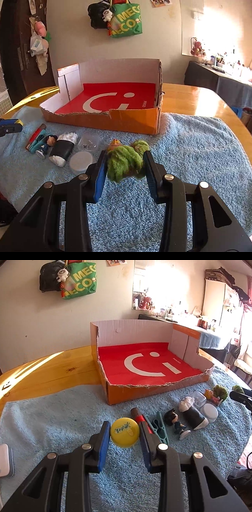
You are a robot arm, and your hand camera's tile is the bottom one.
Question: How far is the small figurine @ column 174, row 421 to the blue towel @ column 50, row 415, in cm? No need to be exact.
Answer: 21 centimetres

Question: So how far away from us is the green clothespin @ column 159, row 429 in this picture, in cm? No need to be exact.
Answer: 16 centimetres

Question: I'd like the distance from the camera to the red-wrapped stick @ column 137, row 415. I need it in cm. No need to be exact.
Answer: 17 centimetres

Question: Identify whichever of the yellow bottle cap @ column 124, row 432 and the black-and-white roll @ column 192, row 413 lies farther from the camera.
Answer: the black-and-white roll

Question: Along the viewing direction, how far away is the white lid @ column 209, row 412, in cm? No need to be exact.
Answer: 18 centimetres

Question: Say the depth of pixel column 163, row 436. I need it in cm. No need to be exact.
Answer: 15 centimetres

